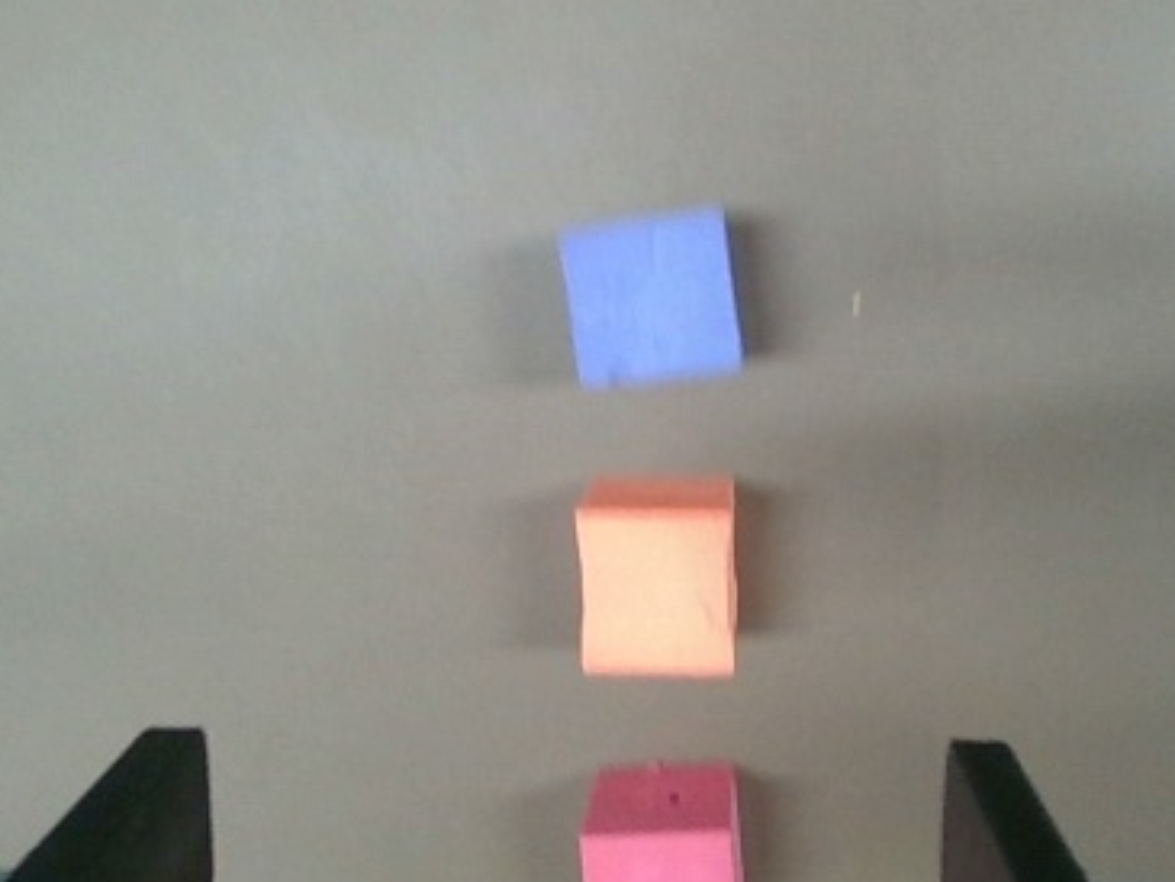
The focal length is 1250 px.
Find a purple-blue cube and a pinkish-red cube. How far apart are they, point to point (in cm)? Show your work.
Purple-blue cube: at (655, 294), depth ~ 46.3 cm
Pinkish-red cube: at (664, 867), depth ~ 49.0 cm
Difference in the image plane ~ 22.5 cm
Depth difference = 49.0 - 46.3 = 2.7 cm
Straight-line distance = sqrt(difference in the image plane**2 + depth difference**2) = sqrt(22.5**2 + 2.7**2) = 22.7 cm
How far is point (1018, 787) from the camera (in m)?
0.137
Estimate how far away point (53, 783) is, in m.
0.567
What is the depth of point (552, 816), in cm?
55.1
